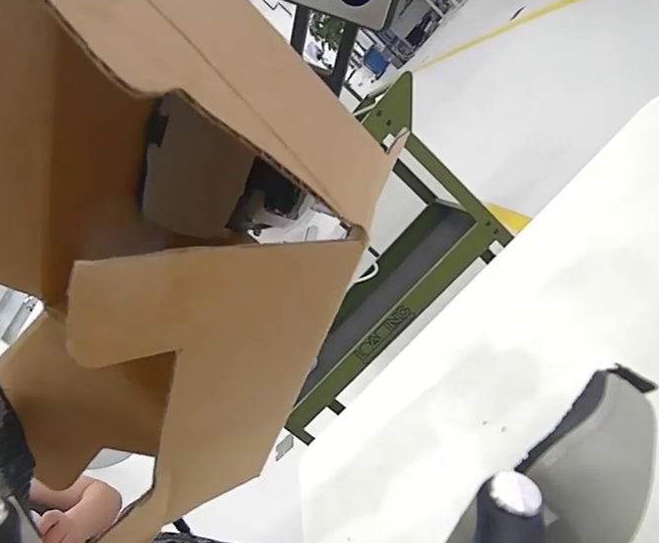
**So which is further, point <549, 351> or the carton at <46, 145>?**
Point <549, 351>

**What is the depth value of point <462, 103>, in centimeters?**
351.8 cm

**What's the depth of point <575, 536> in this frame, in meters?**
0.077 m

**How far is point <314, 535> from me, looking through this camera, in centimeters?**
49.0 cm

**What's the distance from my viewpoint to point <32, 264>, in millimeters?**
114 mm

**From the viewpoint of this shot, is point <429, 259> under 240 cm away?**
Yep

